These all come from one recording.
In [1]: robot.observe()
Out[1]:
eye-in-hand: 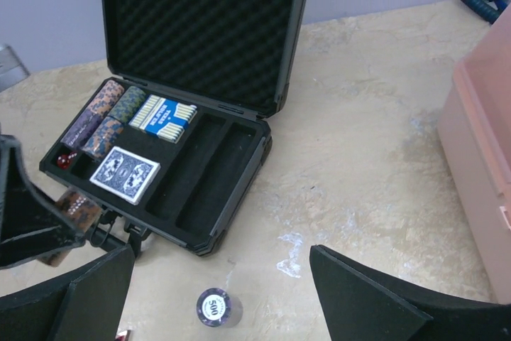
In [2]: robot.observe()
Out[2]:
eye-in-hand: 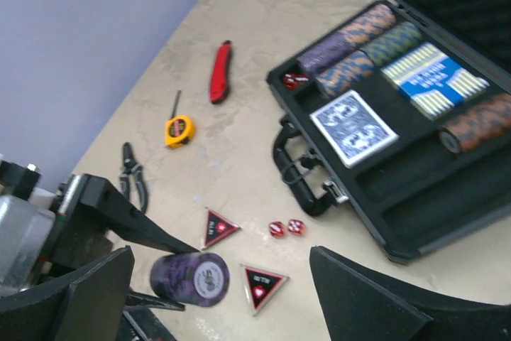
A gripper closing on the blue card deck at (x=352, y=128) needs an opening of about 6.8 centimeters.
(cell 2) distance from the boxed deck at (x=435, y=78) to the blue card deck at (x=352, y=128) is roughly 11.0 centimeters
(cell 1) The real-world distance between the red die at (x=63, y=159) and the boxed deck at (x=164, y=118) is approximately 18.5 centimeters.
